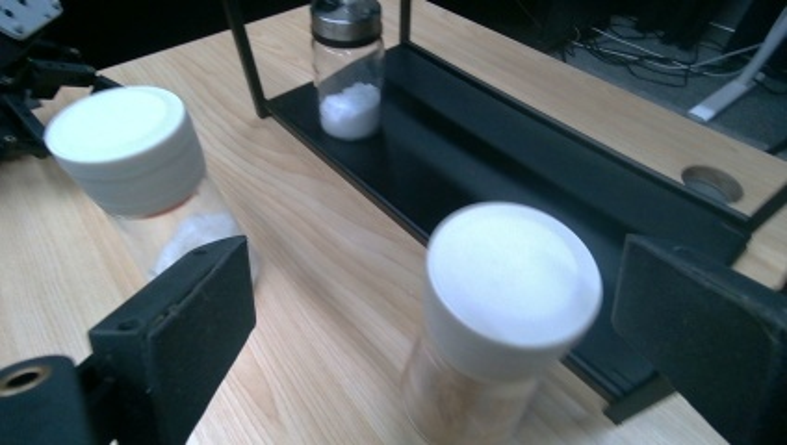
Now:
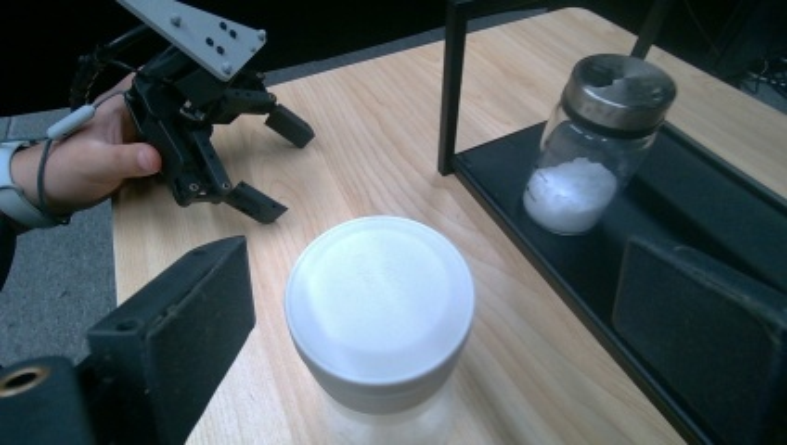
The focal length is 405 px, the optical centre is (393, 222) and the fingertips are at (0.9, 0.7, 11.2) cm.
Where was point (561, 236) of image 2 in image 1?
[351, 142]
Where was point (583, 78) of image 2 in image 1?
[318, 9]
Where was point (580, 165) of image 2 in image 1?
[355, 88]
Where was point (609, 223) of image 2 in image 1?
[387, 127]
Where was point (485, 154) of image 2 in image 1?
[291, 96]
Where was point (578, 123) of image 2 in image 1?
[327, 44]
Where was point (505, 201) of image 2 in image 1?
[307, 126]
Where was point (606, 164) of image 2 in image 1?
[372, 82]
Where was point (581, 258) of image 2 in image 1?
[367, 155]
